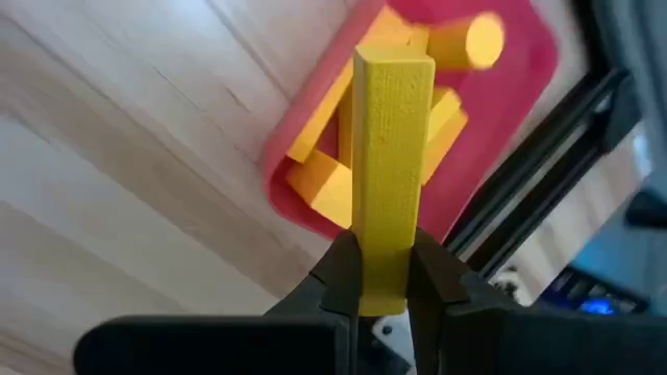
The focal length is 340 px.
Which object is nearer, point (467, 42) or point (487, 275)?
point (467, 42)

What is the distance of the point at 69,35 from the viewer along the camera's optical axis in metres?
0.174

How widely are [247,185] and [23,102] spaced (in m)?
0.125

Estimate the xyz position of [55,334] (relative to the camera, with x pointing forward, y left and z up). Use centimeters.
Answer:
(21.1, 17.8, -9.3)

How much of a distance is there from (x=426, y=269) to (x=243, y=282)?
0.677ft

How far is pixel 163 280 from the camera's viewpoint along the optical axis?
0.751 feet

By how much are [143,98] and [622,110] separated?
430 mm

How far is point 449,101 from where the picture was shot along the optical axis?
22.8 centimetres

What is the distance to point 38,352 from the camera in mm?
210

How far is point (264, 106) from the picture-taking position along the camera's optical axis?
0.223 metres

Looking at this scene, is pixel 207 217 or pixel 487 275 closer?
pixel 207 217

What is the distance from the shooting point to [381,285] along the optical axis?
3.57 inches

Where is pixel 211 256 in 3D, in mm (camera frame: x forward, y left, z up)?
(238, 89, -48)

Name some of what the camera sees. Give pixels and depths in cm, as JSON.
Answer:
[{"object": "yellow block", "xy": [391, 156], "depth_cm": 7.6}, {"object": "red tray", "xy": [521, 63], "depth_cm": 24.0}]

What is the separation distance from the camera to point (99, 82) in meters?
0.184

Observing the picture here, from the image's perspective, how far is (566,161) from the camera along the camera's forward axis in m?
0.351

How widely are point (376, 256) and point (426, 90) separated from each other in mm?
43

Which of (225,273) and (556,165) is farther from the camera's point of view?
(556,165)
